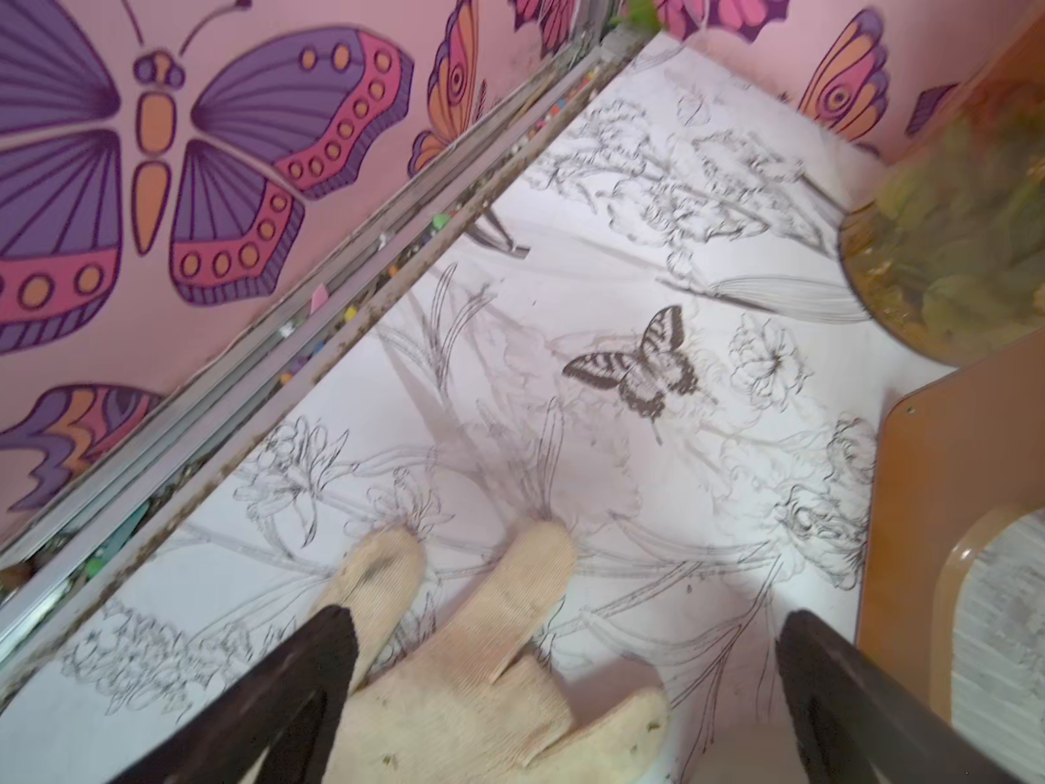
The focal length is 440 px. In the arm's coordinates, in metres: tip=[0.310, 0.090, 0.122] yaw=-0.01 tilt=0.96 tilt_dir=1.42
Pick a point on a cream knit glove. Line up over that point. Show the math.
Cream knit glove: at (466, 678)
Where the gripper would land: (522, 628)
Offset right in the picture: about -0.022 m
Offset up in the picture: about -0.016 m
Picture right, in the arm's axes = (cos(yaw), sin(yaw)) = (cos(-0.01), sin(-0.01)) = (1.000, -0.010)
Picture up, in the arm's axes = (-sin(yaw), cos(yaw)) = (0.010, 1.000)
Move = offset right * picture right + offset up * picture up = -0.022 * (1.000, -0.010) + (-0.016) * (0.010, 1.000) = (-0.022, -0.016) m
Goal = tip + move = (0.310, 0.090) + (-0.022, -0.016) = (0.288, 0.074) m
Length of the move = sqrt((-0.022)^2 + (-0.016)^2) = 0.027 m
Lined up before the move (within 0.02 m)? 0.027 >= 0.02, so no
